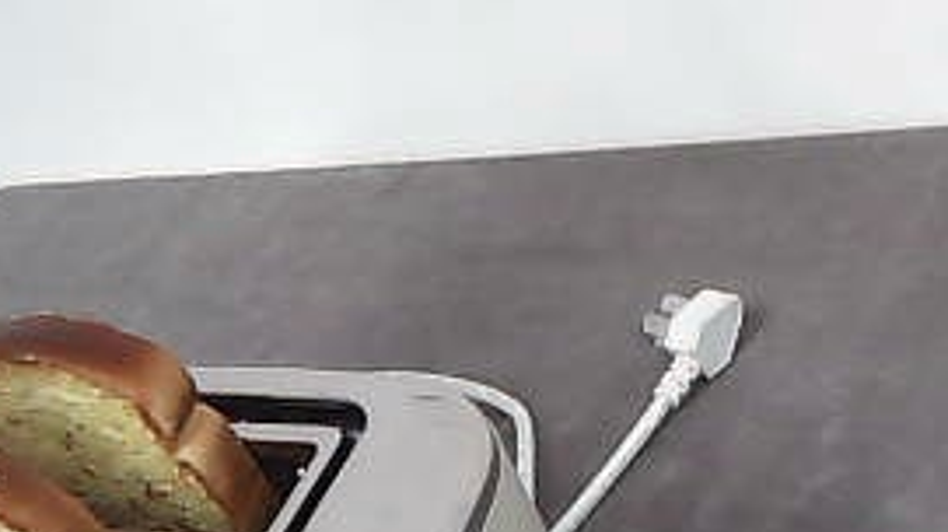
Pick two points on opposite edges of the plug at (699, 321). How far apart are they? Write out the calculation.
Real span ≈ 3.9 cm
Edges: (663, 297), (736, 346)
Apparent span = sqrt((736 - 663)^2 + (346 - 297)^2) = 88 px
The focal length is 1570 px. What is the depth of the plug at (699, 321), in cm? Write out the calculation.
Distance = focal length * real span / apparent span = 1570 * 3.9 / 88 = 69.6 cm
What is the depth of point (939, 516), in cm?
59.3
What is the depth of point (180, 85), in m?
0.953
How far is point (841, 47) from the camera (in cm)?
76.6
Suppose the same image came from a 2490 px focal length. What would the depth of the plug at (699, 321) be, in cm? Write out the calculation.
Distance = focal length * real span / apparent span = 2490 * 3.9 / 88 = 110.4 cm
